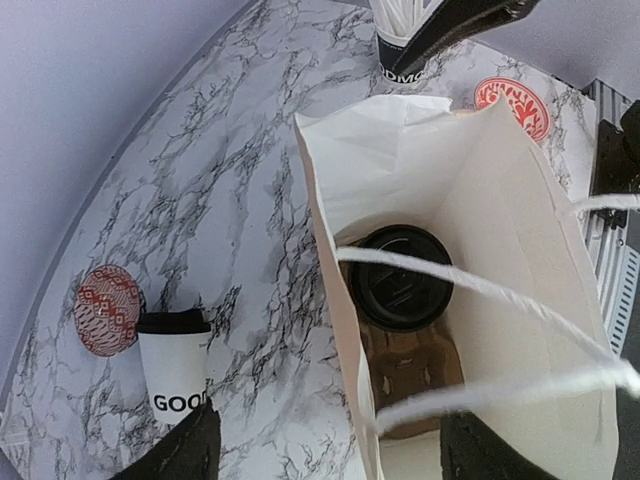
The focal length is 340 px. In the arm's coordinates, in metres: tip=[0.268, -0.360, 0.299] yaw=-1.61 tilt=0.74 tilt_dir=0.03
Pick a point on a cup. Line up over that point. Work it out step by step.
Cup: at (174, 339)
Where the gripper would land: (348, 371)
Offset right in the picture ~ -0.174 m
Offset up in the picture ~ 0.031 m
Picture right, in the arm's axes = (cos(yaw), sin(yaw)) = (cos(-1.61), sin(-1.61)) = (-0.039, -0.999)
Picture up, in the arm's axes = (-sin(yaw), cos(yaw)) = (0.999, -0.039)
Move = offset right * picture right + offset up * picture up = -0.174 * (-0.039, -0.999) + 0.031 * (0.999, -0.039) = (0.038, 0.173) m
Target = tip + move = (0.268, -0.360) + (0.038, 0.173) = (0.306, -0.187) m
Distance to move = sqrt(0.038**2 + 0.173**2) = 0.177 m
Lined up before moving (within 0.02 m)? 0.177 >= 0.02, so no
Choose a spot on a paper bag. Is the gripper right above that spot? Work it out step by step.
Paper bag: at (392, 159)
Where the gripper would land: (348, 371)
Offset right in the picture ~ 0.035 m
Offset up in the picture ~ 0.130 m
Picture right, in the arm's axes = (cos(yaw), sin(yaw)) = (cos(-1.61), sin(-1.61)) = (-0.039, -0.999)
Picture up, in the arm's axes = (-sin(yaw), cos(yaw)) = (0.999, -0.039)
Move = offset right * picture right + offset up * picture up = 0.035 * (-0.039, -0.999) + 0.130 * (0.999, -0.039) = (0.129, -0.040) m
Target = tip + move = (0.268, -0.360) + (0.129, -0.040) = (0.397, -0.400) m
Distance to move = sqrt(0.129**2 + (-0.040)**2) = 0.135 m
Lined up (within 0.02 m)? 0.135 >= 0.02, so no
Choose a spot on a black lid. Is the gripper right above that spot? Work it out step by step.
Black lid: at (190, 320)
Where the gripper would land: (348, 371)
Offset right in the picture ~ -0.166 m
Offset up in the picture ~ 0.054 m
Picture right, in the arm's axes = (cos(yaw), sin(yaw)) = (cos(-1.61), sin(-1.61)) = (-0.039, -0.999)
Picture up, in the arm's axes = (-sin(yaw), cos(yaw)) = (0.999, -0.039)
Move = offset right * picture right + offset up * picture up = -0.166 * (-0.039, -0.999) + 0.054 * (0.999, -0.039) = (0.060, 0.164) m
Target = tip + move = (0.268, -0.360) + (0.060, 0.164) = (0.328, -0.196) m
Distance to move = sqrt(0.060**2 + 0.164**2) = 0.175 m
Lined up (within 0.02 m)? 0.175 >= 0.02, so no
